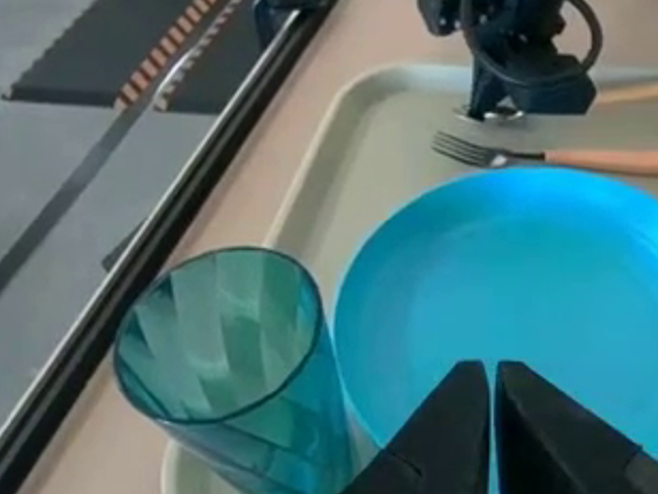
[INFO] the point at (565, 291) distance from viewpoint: 0.45 metres
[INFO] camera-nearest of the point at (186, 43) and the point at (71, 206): The point at (71, 206)
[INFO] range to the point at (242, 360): 0.34 metres
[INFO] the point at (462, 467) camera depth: 0.07 metres
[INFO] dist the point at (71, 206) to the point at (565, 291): 1.88 metres
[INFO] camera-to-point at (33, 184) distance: 2.20 metres
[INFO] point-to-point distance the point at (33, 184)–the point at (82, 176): 0.15 metres
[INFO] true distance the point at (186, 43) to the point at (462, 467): 2.60 metres
